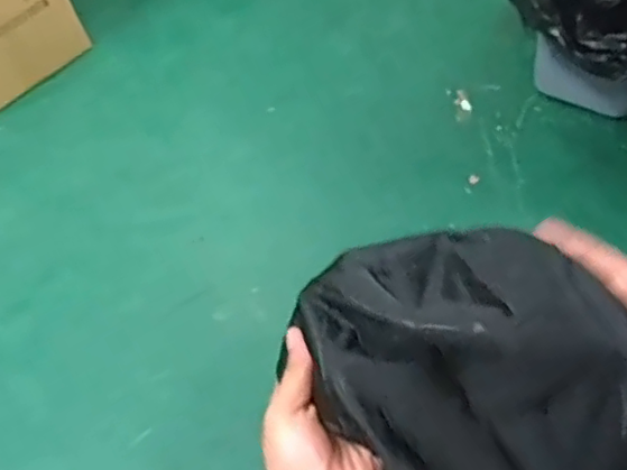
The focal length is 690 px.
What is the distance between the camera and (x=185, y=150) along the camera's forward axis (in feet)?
4.63

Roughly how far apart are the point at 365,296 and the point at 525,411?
13.6 cm

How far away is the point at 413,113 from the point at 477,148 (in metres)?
0.16

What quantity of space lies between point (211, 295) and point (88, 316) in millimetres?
199

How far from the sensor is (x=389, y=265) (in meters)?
0.48

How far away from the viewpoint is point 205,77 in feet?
4.97

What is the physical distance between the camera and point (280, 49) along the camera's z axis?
62.31 inches

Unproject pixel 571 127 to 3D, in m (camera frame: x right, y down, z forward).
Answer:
(0.507, -0.211, 1.294)

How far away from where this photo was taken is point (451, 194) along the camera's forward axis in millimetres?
1280

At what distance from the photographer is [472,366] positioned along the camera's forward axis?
0.45m

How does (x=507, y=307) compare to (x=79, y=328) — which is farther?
(x=79, y=328)

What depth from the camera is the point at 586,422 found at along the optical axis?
458 millimetres

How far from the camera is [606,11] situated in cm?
112.1

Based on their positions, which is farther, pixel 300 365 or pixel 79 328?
pixel 79 328

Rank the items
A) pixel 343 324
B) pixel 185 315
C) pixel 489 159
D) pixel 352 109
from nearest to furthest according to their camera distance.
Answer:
pixel 343 324, pixel 185 315, pixel 489 159, pixel 352 109

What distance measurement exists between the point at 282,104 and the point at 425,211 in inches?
16.27

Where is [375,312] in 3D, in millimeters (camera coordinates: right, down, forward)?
(41, 49, 449)

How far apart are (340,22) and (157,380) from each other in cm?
93.8

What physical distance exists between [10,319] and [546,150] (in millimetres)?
984

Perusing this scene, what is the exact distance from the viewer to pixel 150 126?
4.752 ft

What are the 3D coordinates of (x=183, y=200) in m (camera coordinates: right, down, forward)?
(-0.237, -0.069, 1.356)

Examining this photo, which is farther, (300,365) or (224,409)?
(224,409)

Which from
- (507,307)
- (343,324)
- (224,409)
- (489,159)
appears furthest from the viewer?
(489,159)
